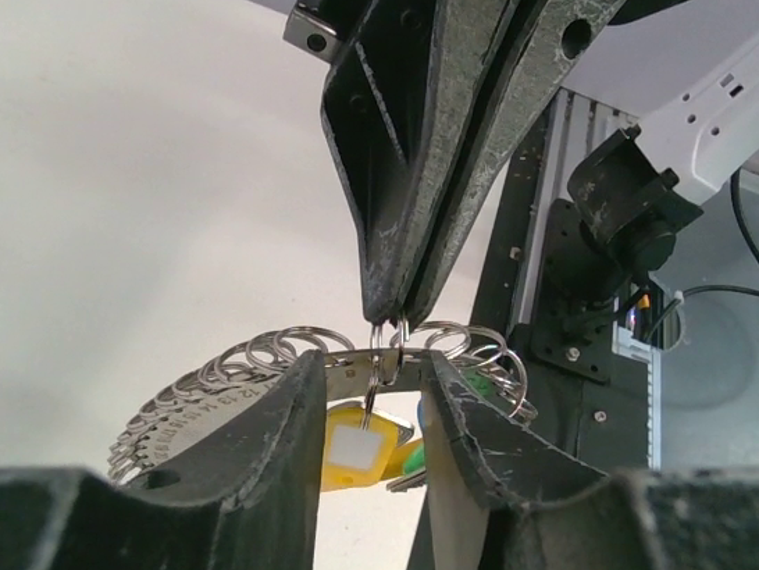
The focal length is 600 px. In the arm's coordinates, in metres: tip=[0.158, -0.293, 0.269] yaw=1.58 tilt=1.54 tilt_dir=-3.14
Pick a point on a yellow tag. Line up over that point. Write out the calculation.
Yellow tag: at (360, 448)
Where the gripper would land: (370, 366)
Gap right in the image ≈ 0.002 m
Gap up in the image ≈ -0.013 m
Image right, in the arm's axes = (cos(yaw), sin(yaw)) = (cos(1.58), sin(1.58)) = (-0.009, 1.000)
Image up, in the arm's axes = (-sin(yaw), cos(yaw)) = (-1.000, -0.009)
Move = gap right · image right + gap up · image up = 0.002 · (-0.009, 1.000) + (-0.013) · (-1.000, -0.009) = (0.013, 0.002) m
New position = tip + move = (0.158, -0.293) + (0.013, 0.002) = (0.171, -0.291) m
Distance to move = √(0.013² + 0.002²) = 0.013 m
Lined up to begin with (within 0.02 m)? 0.013 < 0.02, so yes
